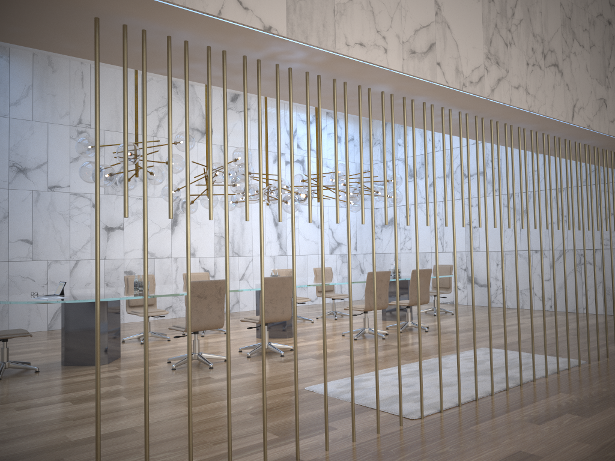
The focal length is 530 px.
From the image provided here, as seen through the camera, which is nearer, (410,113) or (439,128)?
(410,113)

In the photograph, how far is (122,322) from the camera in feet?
34.0

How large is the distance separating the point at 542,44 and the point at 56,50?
413 centimetres

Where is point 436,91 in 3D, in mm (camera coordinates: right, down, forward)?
(994, -1073, 4110)

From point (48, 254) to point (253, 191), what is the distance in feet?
14.7

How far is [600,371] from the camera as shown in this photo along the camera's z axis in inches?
216

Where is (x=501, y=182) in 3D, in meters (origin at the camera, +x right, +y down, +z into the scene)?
(4.32, -1.07, 11.83)

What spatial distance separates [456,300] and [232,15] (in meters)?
2.82

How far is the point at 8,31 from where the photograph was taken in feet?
9.44

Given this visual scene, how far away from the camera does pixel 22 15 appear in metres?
2.69

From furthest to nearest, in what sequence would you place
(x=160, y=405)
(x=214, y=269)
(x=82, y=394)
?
(x=214, y=269), (x=82, y=394), (x=160, y=405)

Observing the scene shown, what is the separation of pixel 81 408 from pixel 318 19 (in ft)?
12.0

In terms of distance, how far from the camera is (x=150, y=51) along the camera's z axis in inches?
126

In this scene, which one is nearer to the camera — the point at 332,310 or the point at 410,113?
the point at 410,113

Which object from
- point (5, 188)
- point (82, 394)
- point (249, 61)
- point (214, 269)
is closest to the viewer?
point (249, 61)

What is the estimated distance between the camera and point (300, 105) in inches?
527

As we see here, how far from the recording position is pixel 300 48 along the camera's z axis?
3.21 m

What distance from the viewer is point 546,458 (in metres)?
3.21

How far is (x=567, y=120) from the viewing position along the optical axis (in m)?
5.20

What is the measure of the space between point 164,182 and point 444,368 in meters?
7.40

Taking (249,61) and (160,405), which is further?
(160,405)

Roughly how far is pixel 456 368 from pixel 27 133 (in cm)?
821

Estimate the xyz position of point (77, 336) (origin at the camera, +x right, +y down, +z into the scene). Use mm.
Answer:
(-2730, 1260, 6330)
